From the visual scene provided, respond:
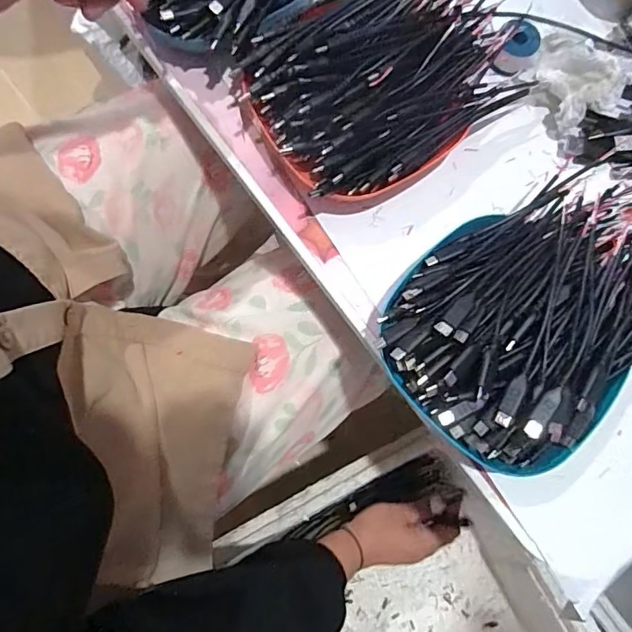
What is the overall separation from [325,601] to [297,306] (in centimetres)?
27.0

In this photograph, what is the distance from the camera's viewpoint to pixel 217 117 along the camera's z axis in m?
0.353

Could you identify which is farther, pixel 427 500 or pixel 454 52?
pixel 427 500

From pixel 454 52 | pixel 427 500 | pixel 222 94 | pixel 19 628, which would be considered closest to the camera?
pixel 19 628

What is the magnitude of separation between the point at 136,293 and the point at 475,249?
0.321 meters

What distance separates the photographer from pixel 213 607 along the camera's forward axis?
394mm

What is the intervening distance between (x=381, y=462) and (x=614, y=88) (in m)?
0.416

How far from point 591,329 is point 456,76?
0.180 metres

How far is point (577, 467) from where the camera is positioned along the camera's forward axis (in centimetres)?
31.6

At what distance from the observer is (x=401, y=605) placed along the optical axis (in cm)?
63.8

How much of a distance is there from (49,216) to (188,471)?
22.7cm

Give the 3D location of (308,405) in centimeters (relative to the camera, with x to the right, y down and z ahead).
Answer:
(-0.6, 7.0, 40.2)

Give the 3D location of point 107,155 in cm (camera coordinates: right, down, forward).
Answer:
(-17.3, -13.4, 41.1)

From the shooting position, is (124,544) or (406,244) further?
(124,544)

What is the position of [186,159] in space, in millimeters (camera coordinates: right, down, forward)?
(-109, -132, 413)

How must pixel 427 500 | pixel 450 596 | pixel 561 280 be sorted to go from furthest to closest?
pixel 450 596, pixel 427 500, pixel 561 280

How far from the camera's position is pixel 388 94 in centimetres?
30.2

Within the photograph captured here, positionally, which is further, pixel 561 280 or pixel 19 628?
pixel 561 280

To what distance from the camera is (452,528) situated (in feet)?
1.796

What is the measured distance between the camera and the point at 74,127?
1.375ft

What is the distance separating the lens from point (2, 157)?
415 mm

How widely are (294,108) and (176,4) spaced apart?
10.3 cm

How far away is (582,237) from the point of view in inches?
11.25
